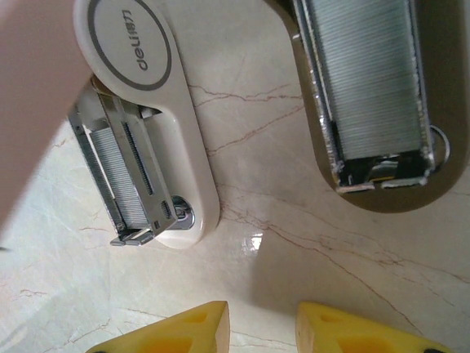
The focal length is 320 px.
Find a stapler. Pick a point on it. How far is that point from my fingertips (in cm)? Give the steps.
Where the fingertips would meet: at (262, 318), depth ≈ 9.3 cm
Stapler: at (133, 120), depth ≈ 7.5 cm
Forward = object depth − fingertip depth = 7.5 − 9.3 = -1.8 cm
Right of the fingertips ≈ -3.1 cm
Down from the fingertips ≈ -5.3 cm
Straight-line distance = √(forward² + right² + down²) = √((-1.8)² + (-3.1)² + (-5.3)²) = 6.4 cm
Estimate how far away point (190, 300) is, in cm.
11.4
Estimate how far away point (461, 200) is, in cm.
6.2
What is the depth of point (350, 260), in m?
0.078
